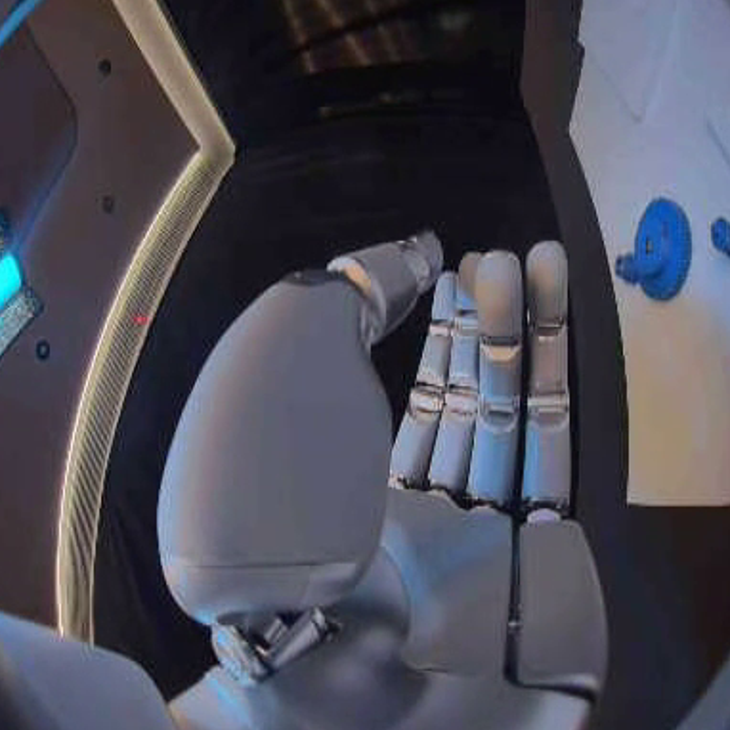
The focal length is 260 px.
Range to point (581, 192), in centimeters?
23.4 cm.
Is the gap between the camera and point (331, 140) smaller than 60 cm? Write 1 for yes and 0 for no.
0
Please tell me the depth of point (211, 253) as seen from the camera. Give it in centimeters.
113.7 cm.
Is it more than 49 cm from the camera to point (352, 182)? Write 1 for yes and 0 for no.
1
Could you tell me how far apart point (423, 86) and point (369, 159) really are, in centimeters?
46.5 cm.
